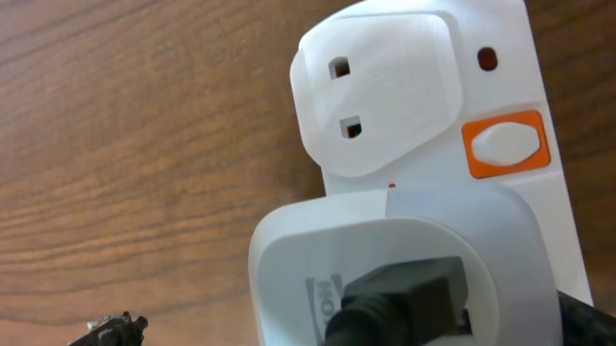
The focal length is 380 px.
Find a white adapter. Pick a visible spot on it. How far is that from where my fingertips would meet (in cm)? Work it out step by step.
Where the fingertips would meet: pixel (317, 338), depth ≈ 9.5 cm
White adapter: pixel (428, 135), depth ≈ 10.3 cm
Forward = object depth - fingertip depth = 10.3 - 9.5 = 0.8 cm
Right of the fingertips ≈ 3.0 cm
Down from the fingertips ≈ -5.2 cm
Total distance = √(forward² + right² + down²) = √(0.8² + 3.0² + (-5.2)²) = 6.1 cm
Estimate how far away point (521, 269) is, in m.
0.071
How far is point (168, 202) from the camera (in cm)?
17.3
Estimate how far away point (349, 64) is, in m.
0.109
